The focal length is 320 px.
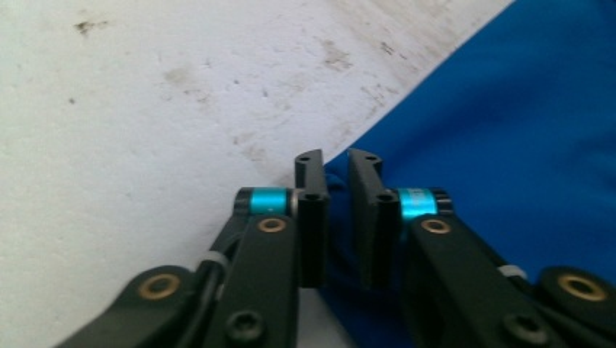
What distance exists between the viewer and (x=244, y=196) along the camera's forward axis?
0.085 m

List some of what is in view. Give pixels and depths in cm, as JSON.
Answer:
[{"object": "blue cloth", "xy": [510, 131], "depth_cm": 15.3}]

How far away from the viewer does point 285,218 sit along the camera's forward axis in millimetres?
76

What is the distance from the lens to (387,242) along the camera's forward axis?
82 millimetres

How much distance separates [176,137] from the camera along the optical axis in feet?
0.400

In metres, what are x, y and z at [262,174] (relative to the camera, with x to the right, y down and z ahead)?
(-0.017, 0.001, 0.120)

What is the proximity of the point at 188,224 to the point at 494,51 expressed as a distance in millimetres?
189

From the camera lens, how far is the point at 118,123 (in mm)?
121

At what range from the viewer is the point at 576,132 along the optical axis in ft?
0.517

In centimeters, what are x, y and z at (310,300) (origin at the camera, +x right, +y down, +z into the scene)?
(0.1, 3.6, 8.9)

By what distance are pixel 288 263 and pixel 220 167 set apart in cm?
6.7

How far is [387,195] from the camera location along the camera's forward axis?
0.271ft

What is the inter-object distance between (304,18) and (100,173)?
12.7cm

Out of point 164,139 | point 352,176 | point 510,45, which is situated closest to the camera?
point 352,176

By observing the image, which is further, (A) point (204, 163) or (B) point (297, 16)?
(B) point (297, 16)

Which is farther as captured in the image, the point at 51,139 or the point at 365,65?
the point at 365,65

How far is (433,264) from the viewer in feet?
0.201

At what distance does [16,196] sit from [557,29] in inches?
11.48
